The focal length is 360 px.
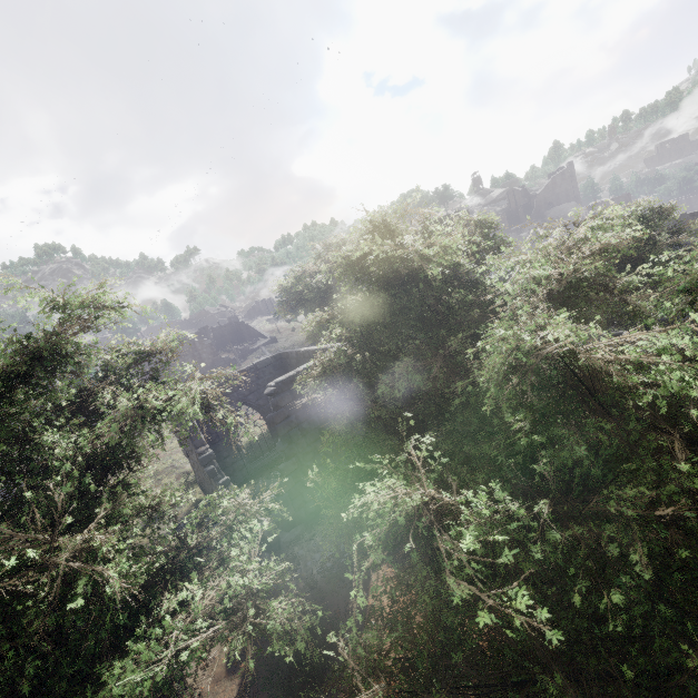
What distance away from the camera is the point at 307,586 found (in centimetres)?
937

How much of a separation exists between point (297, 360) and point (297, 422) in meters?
5.28

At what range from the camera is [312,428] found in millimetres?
12109

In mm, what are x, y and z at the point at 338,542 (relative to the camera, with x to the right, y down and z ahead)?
(-308, 5680, 10449)

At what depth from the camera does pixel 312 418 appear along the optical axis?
12139mm

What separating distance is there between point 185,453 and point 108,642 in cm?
1206

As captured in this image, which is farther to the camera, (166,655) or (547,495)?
(166,655)

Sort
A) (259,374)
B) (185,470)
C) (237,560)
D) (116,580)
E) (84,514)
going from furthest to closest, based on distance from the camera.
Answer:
(185,470) → (259,374) → (84,514) → (237,560) → (116,580)

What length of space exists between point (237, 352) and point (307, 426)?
3805 cm

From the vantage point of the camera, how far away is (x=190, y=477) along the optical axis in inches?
692

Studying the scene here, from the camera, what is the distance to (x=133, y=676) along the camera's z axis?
2.95 metres

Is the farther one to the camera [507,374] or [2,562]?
[2,562]

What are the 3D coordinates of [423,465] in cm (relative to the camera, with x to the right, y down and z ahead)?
(122, 192, 587)

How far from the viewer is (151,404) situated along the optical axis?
5.28 m

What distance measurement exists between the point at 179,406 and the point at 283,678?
22.2 ft

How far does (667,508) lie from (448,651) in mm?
1921

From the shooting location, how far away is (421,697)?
103 inches

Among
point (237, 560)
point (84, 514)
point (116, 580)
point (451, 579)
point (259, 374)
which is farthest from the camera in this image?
point (259, 374)

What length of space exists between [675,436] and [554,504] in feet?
3.29

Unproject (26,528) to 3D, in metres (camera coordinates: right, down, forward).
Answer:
(-4.24, 2.35, 4.64)

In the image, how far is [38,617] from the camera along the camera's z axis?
3286 millimetres

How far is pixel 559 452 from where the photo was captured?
8.31 ft

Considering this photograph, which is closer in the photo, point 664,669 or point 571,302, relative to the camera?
point 664,669
